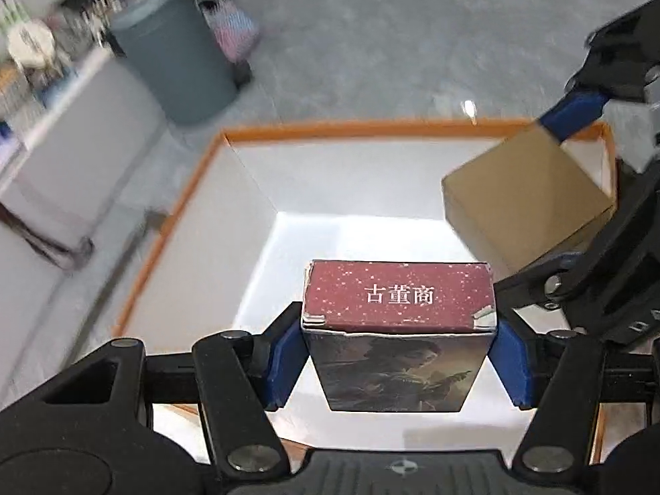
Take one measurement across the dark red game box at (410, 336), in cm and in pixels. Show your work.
Physical size ≈ 4.7 cm
Edge pixels: (304, 335), (493, 338)
Size in the image = √((493 − 304)² + (338 − 335)²) = 189 px
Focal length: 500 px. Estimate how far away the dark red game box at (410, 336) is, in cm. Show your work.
Depth = focal length × physical size / size in the image = 500 × 4.7 / 189 = 12.4 cm
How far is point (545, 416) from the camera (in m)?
0.070
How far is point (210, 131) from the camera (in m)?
1.330
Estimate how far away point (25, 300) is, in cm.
101.2
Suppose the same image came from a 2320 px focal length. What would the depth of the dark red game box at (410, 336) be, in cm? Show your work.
Depth = focal length × physical size / size in the image = 2320 × 4.7 / 189 = 57.7 cm
